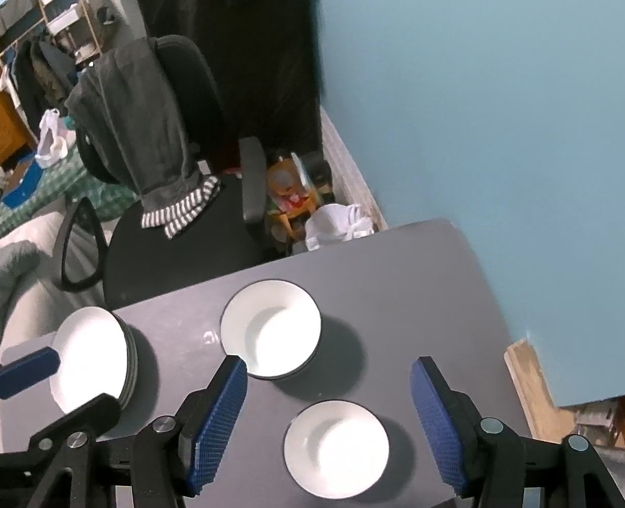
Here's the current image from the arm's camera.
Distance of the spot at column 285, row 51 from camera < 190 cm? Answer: Yes.
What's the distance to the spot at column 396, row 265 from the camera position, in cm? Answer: 42.9
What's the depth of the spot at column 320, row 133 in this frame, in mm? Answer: 1173
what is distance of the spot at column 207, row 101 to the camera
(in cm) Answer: 66.6
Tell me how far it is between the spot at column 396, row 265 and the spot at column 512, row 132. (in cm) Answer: 23.6
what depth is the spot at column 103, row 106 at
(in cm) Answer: 61.5
